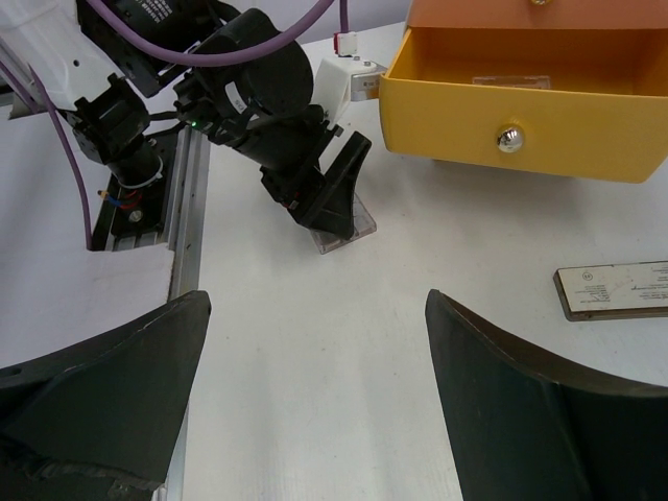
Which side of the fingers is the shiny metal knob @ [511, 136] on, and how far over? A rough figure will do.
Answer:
14 cm right
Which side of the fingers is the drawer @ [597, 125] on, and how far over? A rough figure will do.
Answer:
20 cm right
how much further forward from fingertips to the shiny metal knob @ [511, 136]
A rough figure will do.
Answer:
20 cm
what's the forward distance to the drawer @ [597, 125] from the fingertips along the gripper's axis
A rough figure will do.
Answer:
18 cm
